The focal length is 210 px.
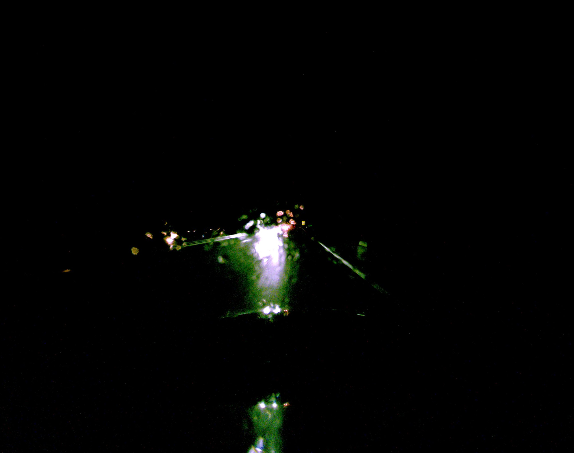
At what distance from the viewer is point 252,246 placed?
52.8 feet

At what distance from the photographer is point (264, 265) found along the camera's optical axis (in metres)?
8.39

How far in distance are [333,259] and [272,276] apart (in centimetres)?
373

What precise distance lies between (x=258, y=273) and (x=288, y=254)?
432 centimetres

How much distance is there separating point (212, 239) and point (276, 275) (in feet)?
34.9

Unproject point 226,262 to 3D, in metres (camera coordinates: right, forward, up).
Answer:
(-2.77, 9.23, -1.56)

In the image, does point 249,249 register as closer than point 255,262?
No

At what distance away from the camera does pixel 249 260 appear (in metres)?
9.36

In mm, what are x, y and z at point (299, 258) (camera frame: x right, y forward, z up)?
(390, 9789, -1505)

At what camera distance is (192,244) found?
12205mm

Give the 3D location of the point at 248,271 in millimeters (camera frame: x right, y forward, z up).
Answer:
(-1463, 7339, -1547)

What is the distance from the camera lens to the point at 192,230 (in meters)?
12.1

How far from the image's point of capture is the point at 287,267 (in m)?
7.83

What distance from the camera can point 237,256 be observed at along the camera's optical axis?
432 inches

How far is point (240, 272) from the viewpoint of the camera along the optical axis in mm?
7070

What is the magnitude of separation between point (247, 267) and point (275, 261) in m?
1.67

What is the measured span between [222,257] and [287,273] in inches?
197

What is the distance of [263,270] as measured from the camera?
7348mm

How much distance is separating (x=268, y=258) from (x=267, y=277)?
376 centimetres
